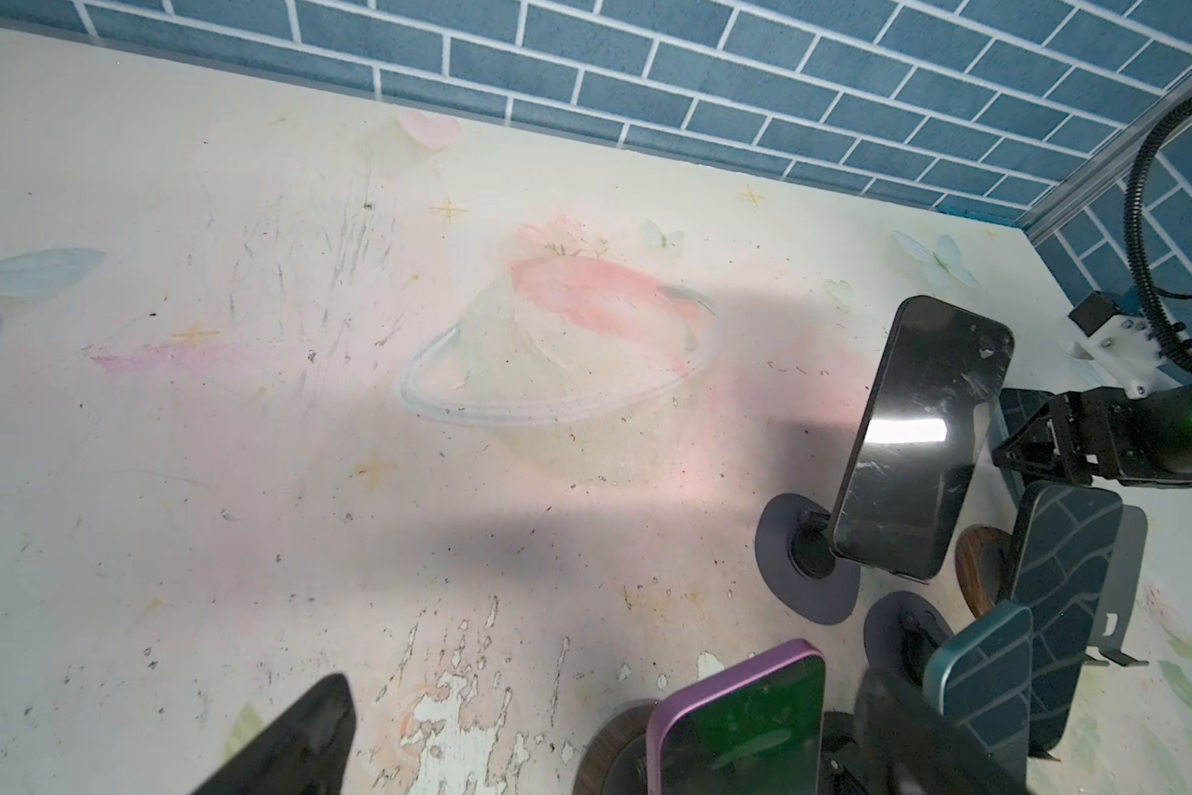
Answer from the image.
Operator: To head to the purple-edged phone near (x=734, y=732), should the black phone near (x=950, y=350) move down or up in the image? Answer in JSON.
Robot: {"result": "down"}
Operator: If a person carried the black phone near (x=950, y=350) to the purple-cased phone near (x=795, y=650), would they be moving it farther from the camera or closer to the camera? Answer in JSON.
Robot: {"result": "closer"}
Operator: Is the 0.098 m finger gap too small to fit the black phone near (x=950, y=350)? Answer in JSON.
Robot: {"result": false}
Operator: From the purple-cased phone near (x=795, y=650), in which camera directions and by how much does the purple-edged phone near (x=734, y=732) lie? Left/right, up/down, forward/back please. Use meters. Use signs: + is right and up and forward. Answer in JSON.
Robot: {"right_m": -0.023, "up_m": -0.022, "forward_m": -0.008}
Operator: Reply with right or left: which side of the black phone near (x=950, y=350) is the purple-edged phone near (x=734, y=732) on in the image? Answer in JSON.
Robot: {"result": "left"}
